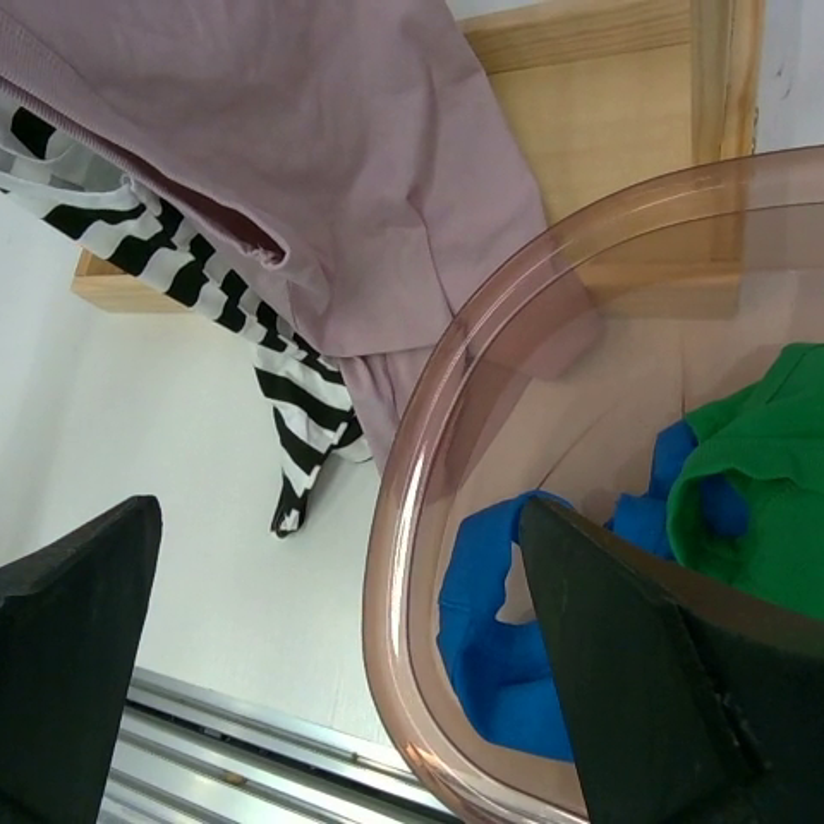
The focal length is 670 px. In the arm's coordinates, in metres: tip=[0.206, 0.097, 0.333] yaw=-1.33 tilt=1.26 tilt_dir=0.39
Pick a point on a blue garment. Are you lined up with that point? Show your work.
Blue garment: pixel (498, 665)
Spot straight below the gripper: (572, 609)
Error right in the picture ~ -0.034 m
Error up in the picture ~ -0.033 m
Picture right, in the arm's axes = (cos(yaw), sin(yaw)) = (cos(-1.33), sin(-1.33)) = (0.238, -0.971)
Picture up, in the arm's axes = (-sin(yaw), cos(yaw)) = (0.971, 0.238)
Move = error right * picture right + error up * picture up = -0.034 * (0.238, -0.971) + (-0.033) * (0.971, 0.238) = (-0.040, 0.025) m
Goal = tip + move = (0.206, 0.097) + (-0.040, 0.025) = (0.166, 0.122) m
Length of the move = sqrt((-0.040)**2 + 0.025**2) = 0.047 m
Lined up (within 0.02 m)? 0.047 >= 0.02, so no
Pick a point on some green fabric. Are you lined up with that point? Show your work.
Green fabric: pixel (799, 438)
Spot straight below the gripper: (572, 609)
Error right in the picture ~ 0.126 m
Error up in the picture ~ 0.064 m
Picture right, in the arm's axes = (cos(yaw), sin(yaw)) = (cos(-1.33), sin(-1.33)) = (0.238, -0.971)
Picture up, in the arm's axes = (-sin(yaw), cos(yaw)) = (0.971, 0.238)
Move = error right * picture right + error up * picture up = 0.126 * (0.238, -0.971) + 0.064 * (0.971, 0.238) = (0.092, -0.107) m
Goal = tip + move = (0.206, 0.097) + (0.092, -0.107) = (0.298, -0.010) m
Length of the move = sqrt(0.092**2 + (-0.107)**2) = 0.141 m
Lined up (within 0.02 m)? 0.141 >= 0.02, so no
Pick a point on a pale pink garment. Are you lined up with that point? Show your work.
Pale pink garment: pixel (330, 136)
Spot straight below the gripper: (572, 609)
Error right in the picture ~ -0.089 m
Error up in the picture ~ 0.283 m
Picture right, in the arm's axes = (cos(yaw), sin(yaw)) = (cos(-1.33), sin(-1.33)) = (0.238, -0.971)
Picture up, in the arm's axes = (-sin(yaw), cos(yaw)) = (0.971, 0.238)
Move = error right * picture right + error up * picture up = -0.089 * (0.238, -0.971) + 0.283 * (0.971, 0.238) = (0.254, 0.154) m
Goal = tip + move = (0.206, 0.097) + (0.254, 0.154) = (0.460, 0.251) m
Length of the move = sqrt(0.254**2 + 0.154**2) = 0.297 m
Lined up (within 0.02 m)? 0.297 >= 0.02, so no
